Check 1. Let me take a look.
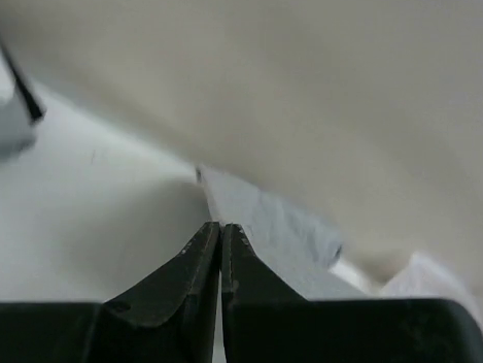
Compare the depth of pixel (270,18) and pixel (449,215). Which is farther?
That would be pixel (449,215).
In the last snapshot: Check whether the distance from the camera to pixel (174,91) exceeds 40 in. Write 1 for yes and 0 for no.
0
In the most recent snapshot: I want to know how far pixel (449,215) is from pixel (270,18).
Approximately 19.9 in.
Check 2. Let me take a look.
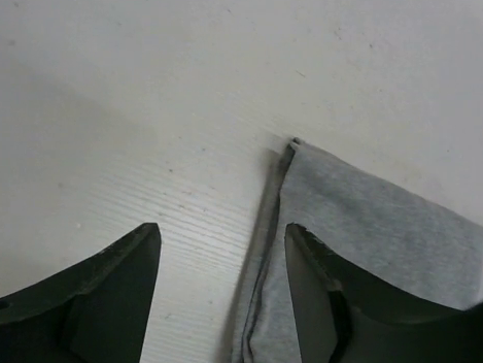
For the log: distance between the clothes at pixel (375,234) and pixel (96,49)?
About 9.4 in, straight-line.
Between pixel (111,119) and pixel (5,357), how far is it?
~8.3 in
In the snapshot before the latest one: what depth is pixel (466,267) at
Pixel (466,267) sits about 34.4 in away.
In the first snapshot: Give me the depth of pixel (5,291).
Its depth is about 15.1 in.
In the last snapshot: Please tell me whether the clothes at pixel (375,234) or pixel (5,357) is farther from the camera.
The clothes at pixel (375,234) is more distant.
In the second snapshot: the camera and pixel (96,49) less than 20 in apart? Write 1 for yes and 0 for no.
1
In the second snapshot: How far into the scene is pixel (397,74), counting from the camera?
Looks like 15.6 in.
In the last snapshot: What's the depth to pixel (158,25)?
10.9 in from the camera.
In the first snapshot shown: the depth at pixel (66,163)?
Around 19.5 in.
